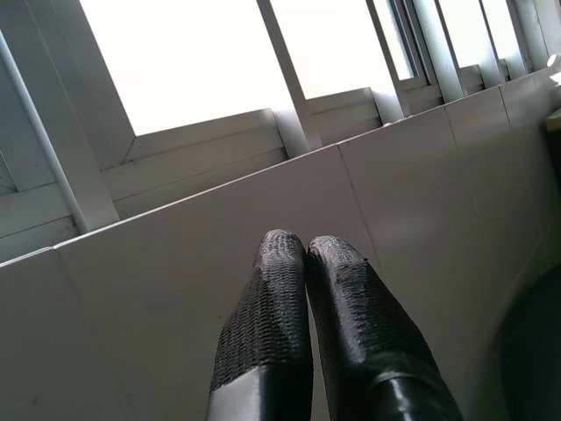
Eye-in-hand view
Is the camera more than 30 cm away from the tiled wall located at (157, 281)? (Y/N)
N
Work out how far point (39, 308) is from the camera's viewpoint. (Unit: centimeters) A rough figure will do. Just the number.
15
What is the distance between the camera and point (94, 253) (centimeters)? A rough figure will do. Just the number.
16
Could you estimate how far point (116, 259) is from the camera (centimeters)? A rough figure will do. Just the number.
17
